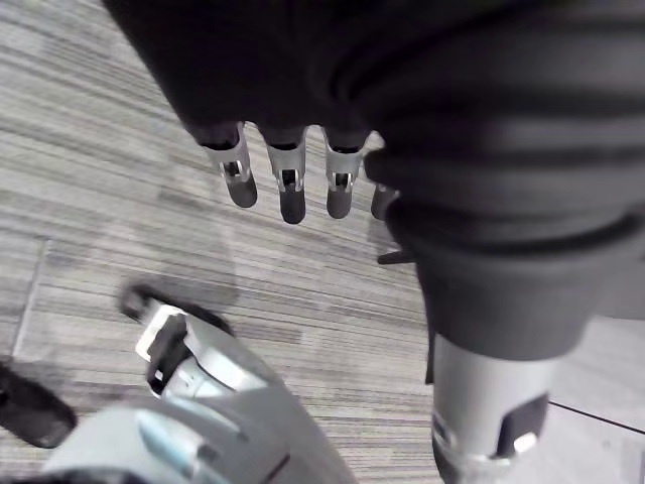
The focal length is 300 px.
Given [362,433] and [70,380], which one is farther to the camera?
[362,433]

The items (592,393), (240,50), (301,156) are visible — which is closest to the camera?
(240,50)

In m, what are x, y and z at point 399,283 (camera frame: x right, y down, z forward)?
(0.162, 0.075, 0.717)

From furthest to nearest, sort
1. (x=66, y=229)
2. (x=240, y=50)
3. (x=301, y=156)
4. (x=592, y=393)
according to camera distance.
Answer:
(x=592, y=393) → (x=66, y=229) → (x=301, y=156) → (x=240, y=50)

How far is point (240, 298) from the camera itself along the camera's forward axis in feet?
1.871

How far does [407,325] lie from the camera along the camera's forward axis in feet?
2.393

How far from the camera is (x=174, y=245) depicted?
0.514 m

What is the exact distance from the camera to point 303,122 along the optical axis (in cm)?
8.5

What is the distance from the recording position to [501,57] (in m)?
0.043

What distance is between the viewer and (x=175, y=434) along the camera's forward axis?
165mm

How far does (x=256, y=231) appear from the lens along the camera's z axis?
57.6cm

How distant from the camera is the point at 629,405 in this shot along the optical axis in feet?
1.934

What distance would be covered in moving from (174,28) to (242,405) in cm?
21.4

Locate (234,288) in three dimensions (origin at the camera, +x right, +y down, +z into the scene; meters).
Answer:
(-0.179, 0.069, 0.564)

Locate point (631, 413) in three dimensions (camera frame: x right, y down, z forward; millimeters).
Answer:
(584, 314, 582)

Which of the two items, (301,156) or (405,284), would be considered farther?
(405,284)

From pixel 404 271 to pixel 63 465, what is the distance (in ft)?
2.142

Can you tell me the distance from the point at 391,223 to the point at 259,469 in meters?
0.170

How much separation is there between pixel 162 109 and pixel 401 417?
2.635 ft

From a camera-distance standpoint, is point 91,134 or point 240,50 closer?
point 240,50

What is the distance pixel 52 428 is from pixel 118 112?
48.6 centimetres

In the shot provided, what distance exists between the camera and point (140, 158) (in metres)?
0.486

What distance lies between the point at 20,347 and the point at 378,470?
2.364 feet
